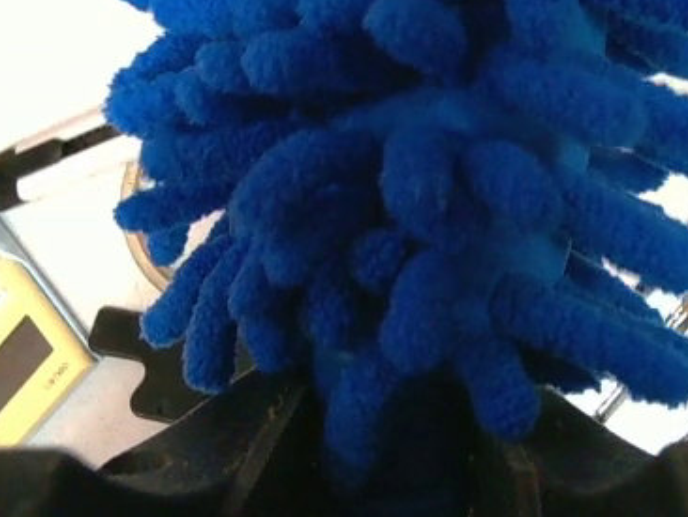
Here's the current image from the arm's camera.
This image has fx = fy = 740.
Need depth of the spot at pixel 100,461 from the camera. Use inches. Approximately 13.9 inches.
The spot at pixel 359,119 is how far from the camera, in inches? 3.8 inches.
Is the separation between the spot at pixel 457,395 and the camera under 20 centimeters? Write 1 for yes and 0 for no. 1
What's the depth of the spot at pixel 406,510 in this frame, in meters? It's roughly 0.103 meters from the lens.
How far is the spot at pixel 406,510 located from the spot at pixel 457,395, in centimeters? They're about 1.7 centimeters apart.
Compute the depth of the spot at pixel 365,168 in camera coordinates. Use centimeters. It's 9.5 centimeters away.
